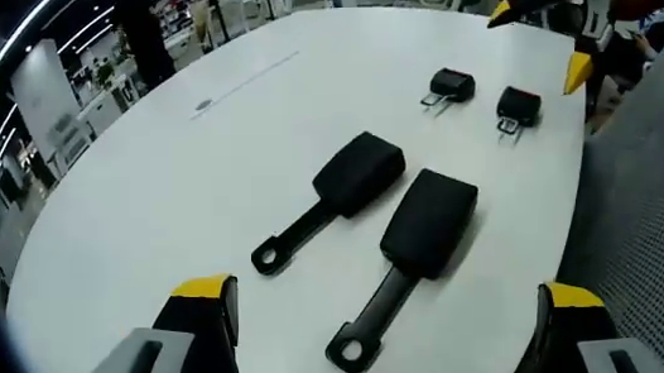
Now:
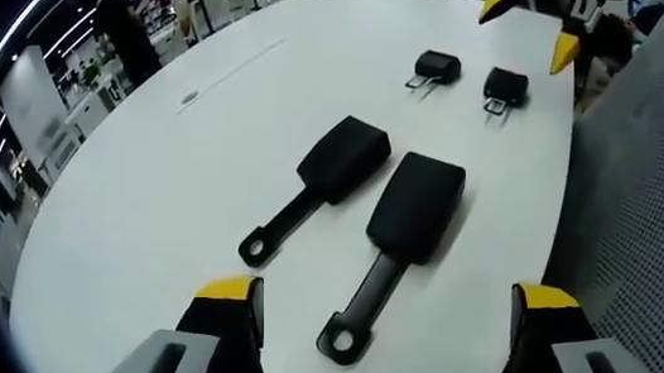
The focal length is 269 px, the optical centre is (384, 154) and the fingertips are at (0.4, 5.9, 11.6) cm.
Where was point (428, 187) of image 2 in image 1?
[441, 204]
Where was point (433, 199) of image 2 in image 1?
[446, 215]
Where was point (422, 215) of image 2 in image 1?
[435, 231]
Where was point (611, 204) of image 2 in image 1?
[618, 223]
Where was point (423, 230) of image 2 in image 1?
[435, 246]
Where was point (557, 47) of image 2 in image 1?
[570, 67]
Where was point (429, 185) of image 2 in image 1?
[443, 202]
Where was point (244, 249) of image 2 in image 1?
[256, 257]
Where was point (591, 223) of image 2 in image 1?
[598, 242]
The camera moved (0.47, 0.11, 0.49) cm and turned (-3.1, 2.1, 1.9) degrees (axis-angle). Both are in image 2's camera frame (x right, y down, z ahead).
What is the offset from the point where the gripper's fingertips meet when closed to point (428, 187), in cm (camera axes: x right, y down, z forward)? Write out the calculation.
Same point in image 1: (441, 204)
Lens distortion: small
Corrected for the turn = (441, 204) rotated by (3.1, -2.1, -1.9) degrees = (432, 187)
Disparity in x = 432 - 428 = 4 px, too small to triangulate
Depth by eye ≈ 18.6 cm
Right of the camera = (x - centre x) · depth / focal length = (428 - 384) · 18.6 / 269 = 3.0 cm
Down from the camera = (y - centre y) · depth / focal length = (187 - 154) · 18.6 / 269 = 2.3 cm
From the fingertips = (right, down, depth) - fingertips = (3.0, 2.3, 18.6) - (0.4, 5.9, 11.6) = (2.6, -3.6, 7.0) cm
Between the fingers? no
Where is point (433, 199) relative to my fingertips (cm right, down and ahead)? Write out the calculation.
Same point in image 1: (446, 215)
Lens distortion: small
Corrected for the turn = (446, 215) rotated by (3.1, -2.1, -1.9) degrees = (437, 198)
Disparity in x = 437 - 433 = 4 px, too small to triangulate
Depth by eye ≈ 18.1 cm
Right of the camera = (x - centre x) · depth / focal length = (433 - 384) · 18.1 / 269 = 3.3 cm
Down from the camera = (y - centre y) · depth / focal length = (199 - 154) · 18.1 / 269 = 3.0 cm
From the fingertips = (right, down, depth) - fingertips = (3.3, 3.0, 18.1) - (0.4, 5.9, 11.6) = (2.9, -2.9, 6.5) cm
Between the fingers? no
